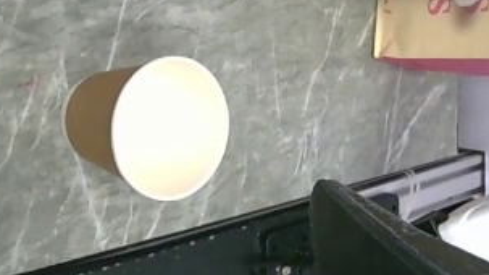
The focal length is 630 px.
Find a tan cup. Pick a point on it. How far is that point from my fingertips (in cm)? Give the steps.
Where the fingertips would meet: at (130, 189), depth ≈ 14.9 cm
Tan cup: at (149, 122), depth ≈ 37.9 cm
Ahead = object depth - fingertip depth = 37.9 - 14.9 = 23.0 cm
Right of the fingertips ≈ 0.2 cm
Down from the fingertips ≈ -1.3 cm
Straight-line distance = √(ahead² + right² + down²) = √(23.0² + 0.2² + (-1.3)²) = 23.0 cm
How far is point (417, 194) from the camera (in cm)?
71.2
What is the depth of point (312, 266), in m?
0.593
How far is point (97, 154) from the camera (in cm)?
39.9
